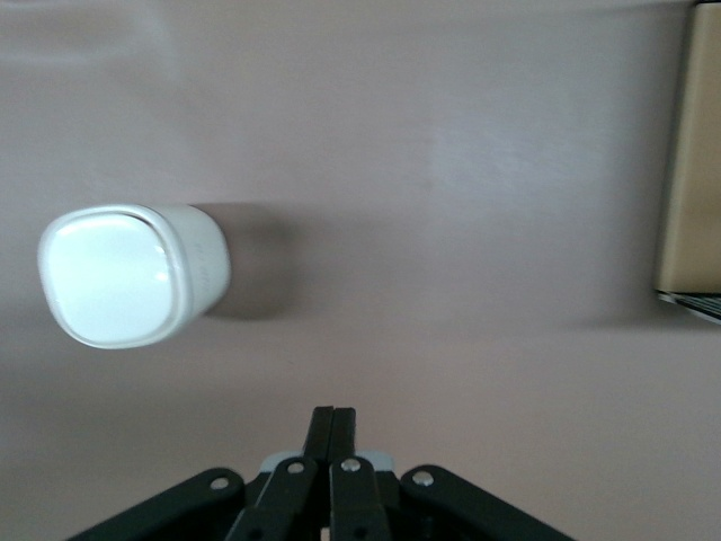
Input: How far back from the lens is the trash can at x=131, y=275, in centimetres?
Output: 38.5 cm
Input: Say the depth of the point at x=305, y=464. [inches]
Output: 4.6 in
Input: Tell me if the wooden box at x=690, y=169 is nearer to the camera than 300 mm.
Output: No
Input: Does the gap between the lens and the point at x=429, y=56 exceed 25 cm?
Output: Yes
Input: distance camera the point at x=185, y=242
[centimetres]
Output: 40.4 cm
